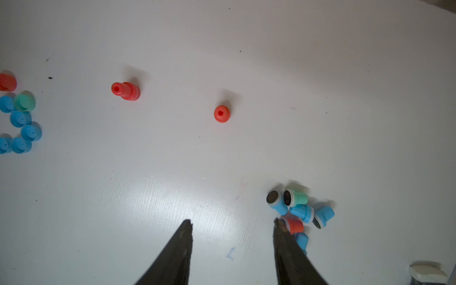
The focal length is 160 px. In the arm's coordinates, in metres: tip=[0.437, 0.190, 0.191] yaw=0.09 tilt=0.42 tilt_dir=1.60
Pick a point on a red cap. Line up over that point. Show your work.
Red cap: pixel (222, 111)
Going straight down, the gripper lands at: (229, 166)
Error right in the picture ≈ -0.011 m
Error up in the picture ≈ 0.084 m
Picture right, in the arm's axes = (cos(yaw), sin(yaw)) = (cos(0.09), sin(0.09)) = (0.996, 0.090)
Picture up, in the arm's axes = (-sin(yaw), cos(yaw)) = (-0.090, 0.996)
Move = error right × picture right + error up × picture up = -0.011 × (0.996, 0.090) + 0.084 × (-0.090, 0.996) = (-0.019, 0.083) m
New position = tip + move = (0.437, 0.190) + (-0.019, 0.083) = (0.418, 0.273) m
Distance to move = √((-0.019)² + 0.083²) = 0.085 m
Lined up to begin with (within 0.02 m)? 0.085 ≥ 0.02, so no
